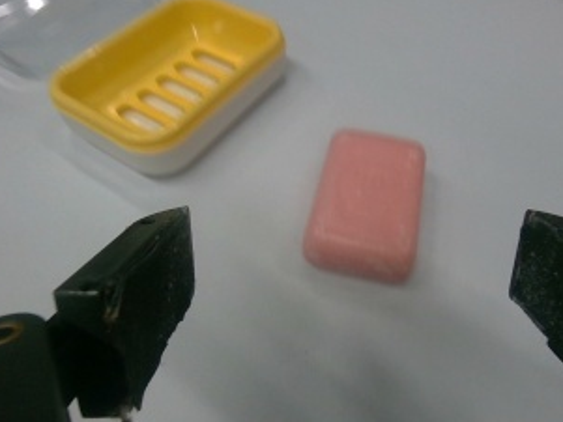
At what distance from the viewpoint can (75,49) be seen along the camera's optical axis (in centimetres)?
31.6

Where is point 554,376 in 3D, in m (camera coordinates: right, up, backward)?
(0.123, -0.075, -0.173)

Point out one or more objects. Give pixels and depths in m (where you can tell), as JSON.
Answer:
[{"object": "clear plastic lid", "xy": [28, 21]}, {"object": "pink soap bar", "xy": [367, 204], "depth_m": 0.192}, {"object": "yellow slotted soap dish", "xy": [169, 77], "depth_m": 0.277}]

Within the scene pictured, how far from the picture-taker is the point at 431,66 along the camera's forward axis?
294 millimetres

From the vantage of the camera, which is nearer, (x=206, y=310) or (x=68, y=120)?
(x=206, y=310)

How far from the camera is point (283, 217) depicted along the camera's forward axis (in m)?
0.226

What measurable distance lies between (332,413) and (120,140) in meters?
0.168

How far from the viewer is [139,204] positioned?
23.5cm

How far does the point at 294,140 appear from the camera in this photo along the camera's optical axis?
257 mm

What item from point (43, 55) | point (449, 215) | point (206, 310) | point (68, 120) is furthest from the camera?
point (43, 55)

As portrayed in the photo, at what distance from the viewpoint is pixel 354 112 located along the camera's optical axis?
0.882ft

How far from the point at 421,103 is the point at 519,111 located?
6.6 centimetres

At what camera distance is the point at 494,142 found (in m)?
0.251

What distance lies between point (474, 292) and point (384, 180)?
72 millimetres

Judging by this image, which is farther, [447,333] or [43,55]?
[43,55]

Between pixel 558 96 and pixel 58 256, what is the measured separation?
332mm

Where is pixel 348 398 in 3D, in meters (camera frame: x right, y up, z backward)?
(0.029, -0.081, -0.174)

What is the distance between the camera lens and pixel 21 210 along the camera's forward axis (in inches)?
9.33
